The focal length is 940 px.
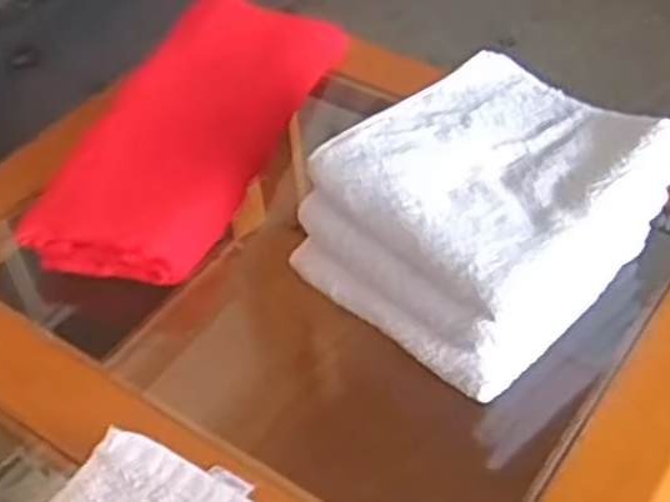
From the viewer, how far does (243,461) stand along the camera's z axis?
0.56m

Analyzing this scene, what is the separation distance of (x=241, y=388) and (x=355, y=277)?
433 mm

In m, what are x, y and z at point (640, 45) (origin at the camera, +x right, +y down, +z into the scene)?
(0.500, -0.336, 1.543)

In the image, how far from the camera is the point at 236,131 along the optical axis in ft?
2.39

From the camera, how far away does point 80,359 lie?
611 millimetres

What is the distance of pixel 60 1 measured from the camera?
1634 mm

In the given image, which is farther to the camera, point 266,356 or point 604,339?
point 266,356

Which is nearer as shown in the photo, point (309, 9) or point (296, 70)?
point (296, 70)

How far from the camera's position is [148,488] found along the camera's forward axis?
1.729ft

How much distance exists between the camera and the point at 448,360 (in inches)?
22.41

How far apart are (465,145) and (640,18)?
1063 mm

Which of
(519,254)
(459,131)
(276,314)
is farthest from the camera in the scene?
(276,314)

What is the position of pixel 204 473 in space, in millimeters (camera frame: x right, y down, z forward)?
(-73, 125, 531)

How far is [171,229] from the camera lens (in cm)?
64.1

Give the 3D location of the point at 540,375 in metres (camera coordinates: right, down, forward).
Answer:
(0.140, 0.085, 0.643)

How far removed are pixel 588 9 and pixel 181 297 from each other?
0.93 meters

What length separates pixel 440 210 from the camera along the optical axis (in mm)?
560

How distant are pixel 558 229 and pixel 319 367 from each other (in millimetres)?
485

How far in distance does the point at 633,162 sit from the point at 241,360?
1.796 ft

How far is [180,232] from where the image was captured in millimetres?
645

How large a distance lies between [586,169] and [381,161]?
0.12m

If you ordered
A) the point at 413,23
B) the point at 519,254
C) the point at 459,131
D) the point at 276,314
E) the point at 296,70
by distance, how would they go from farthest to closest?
the point at 413,23 > the point at 276,314 > the point at 296,70 > the point at 459,131 > the point at 519,254

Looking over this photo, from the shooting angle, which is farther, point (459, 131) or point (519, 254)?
point (459, 131)
